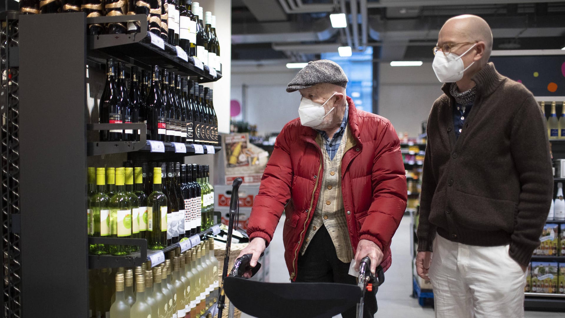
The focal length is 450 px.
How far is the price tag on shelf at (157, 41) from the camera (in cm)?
226.0
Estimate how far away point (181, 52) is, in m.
2.573
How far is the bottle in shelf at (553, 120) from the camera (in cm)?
450.8
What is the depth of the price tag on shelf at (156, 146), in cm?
227.3
